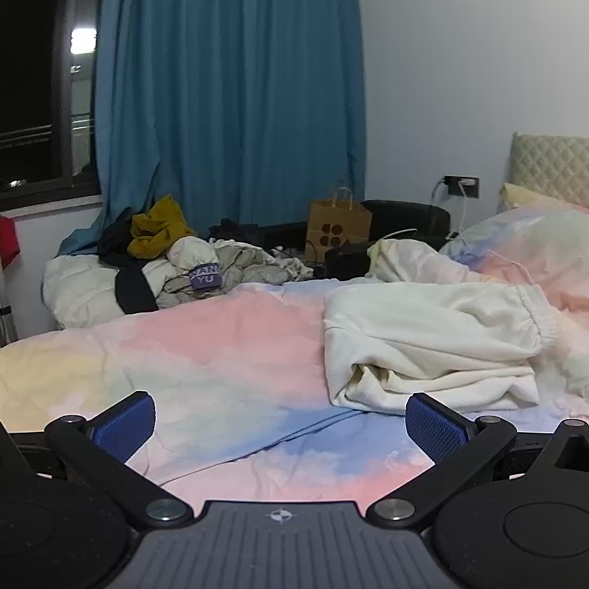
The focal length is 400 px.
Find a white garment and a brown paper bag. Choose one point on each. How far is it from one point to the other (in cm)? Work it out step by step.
White garment: pixel (464, 343), depth ≈ 55.0 cm
Brown paper bag: pixel (339, 222), depth ≈ 200.2 cm
Gap in the image plane ≈ 46.6 cm
Depth gap = 200.2 - 55.0 = 145.2 cm
Distance = sqrt(gap in the image plane^2 + depth gap^2) = sqrt(46.6^2 + 145.2^2) = 152.5 cm
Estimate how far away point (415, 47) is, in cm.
180.5
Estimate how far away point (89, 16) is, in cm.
149.1
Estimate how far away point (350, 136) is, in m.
2.278
